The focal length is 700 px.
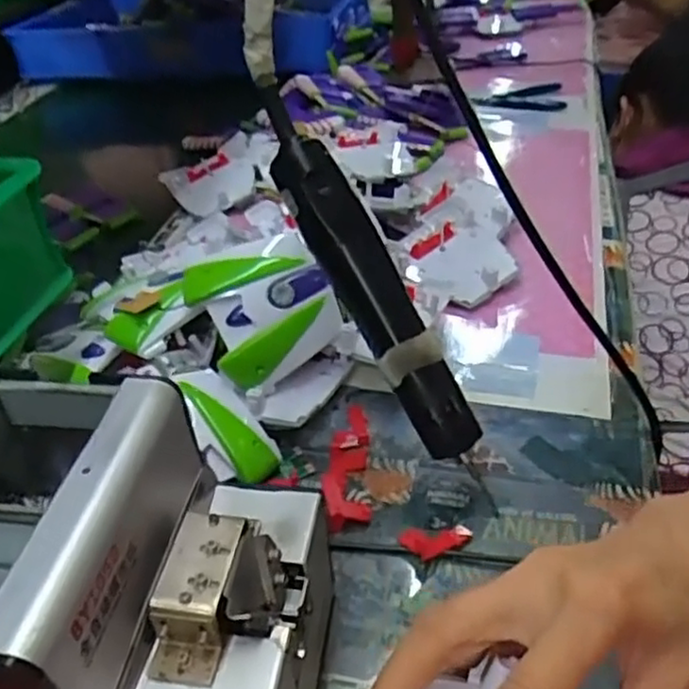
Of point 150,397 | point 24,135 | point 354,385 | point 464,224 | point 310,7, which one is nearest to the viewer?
point 150,397

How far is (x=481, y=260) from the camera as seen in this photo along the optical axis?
57.8 cm

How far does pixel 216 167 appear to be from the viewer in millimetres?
745

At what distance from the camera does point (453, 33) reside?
3.555ft

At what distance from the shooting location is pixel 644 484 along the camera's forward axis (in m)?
0.41

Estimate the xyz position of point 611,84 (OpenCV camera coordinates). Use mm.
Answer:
(477, -465, 1246)

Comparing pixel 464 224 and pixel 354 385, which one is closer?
pixel 354 385

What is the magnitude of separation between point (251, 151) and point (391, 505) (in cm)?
46.6

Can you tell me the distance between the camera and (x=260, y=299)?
0.45 m

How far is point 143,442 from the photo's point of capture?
27.1cm

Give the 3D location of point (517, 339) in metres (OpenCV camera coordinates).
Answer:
(0.130, -0.004, 0.522)

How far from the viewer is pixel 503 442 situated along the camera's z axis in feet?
1.47

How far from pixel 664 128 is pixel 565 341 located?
477mm

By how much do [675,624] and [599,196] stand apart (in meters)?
0.53

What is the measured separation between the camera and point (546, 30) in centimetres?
105.6

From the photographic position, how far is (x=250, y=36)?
0.37 m

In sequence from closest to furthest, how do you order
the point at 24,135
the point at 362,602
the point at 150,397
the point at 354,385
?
the point at 150,397 → the point at 362,602 → the point at 354,385 → the point at 24,135

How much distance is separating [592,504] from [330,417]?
0.17 m

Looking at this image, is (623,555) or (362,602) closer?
(623,555)

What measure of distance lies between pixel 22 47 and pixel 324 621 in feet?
3.36

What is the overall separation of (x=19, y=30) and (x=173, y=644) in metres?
1.04

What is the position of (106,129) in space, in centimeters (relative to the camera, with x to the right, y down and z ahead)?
(-40.6, -36.6, 118.7)

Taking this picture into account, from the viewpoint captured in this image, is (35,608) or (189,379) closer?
(35,608)
